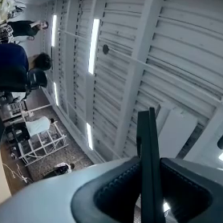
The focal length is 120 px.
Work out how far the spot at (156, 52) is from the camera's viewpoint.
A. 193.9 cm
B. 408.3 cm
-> A
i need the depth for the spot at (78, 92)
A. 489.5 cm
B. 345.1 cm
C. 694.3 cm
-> A
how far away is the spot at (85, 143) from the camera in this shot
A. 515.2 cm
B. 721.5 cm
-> A
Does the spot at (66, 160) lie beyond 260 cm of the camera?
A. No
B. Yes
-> B
